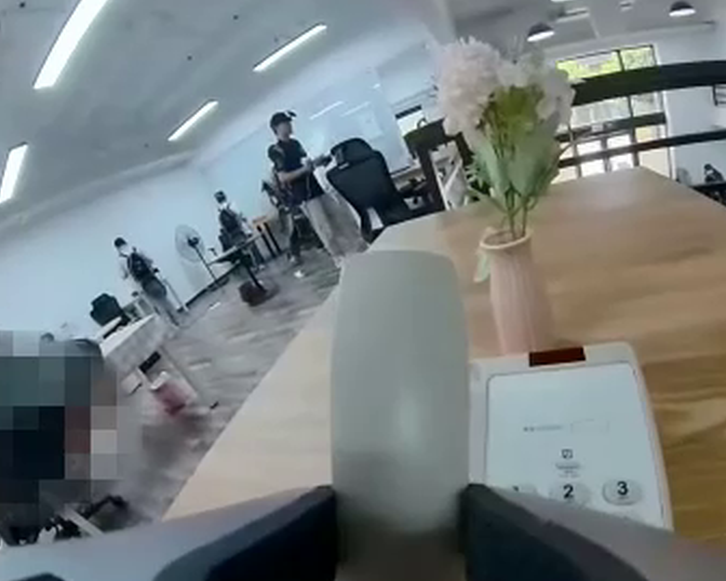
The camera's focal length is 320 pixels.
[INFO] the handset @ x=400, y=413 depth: 0.09 m
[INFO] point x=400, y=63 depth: 4.61 m
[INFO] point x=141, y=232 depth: 5.04 m
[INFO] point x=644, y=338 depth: 0.25 m
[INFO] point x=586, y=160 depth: 0.87 m
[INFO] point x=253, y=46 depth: 4.45 m
